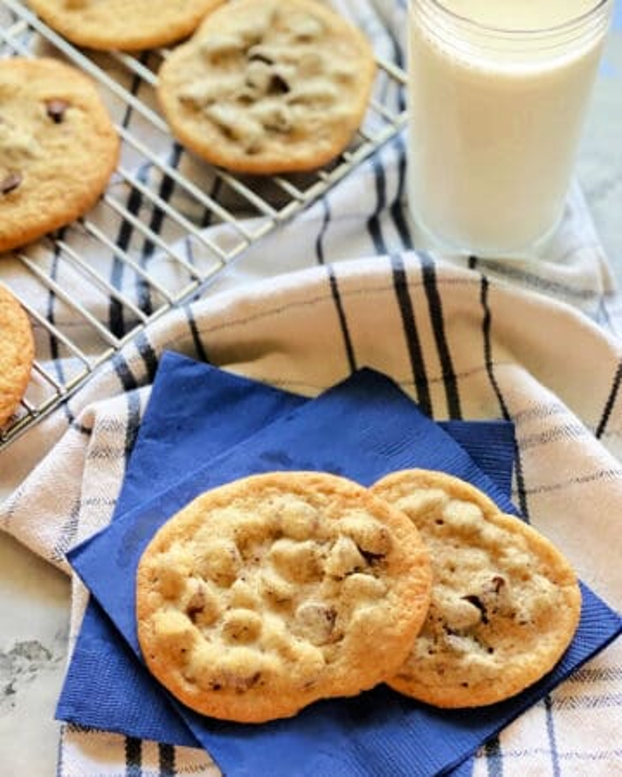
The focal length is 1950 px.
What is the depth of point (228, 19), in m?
0.696
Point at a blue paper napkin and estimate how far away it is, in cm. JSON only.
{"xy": [165, 460], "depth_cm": 60.8}
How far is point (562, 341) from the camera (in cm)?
63.6
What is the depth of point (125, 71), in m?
0.707
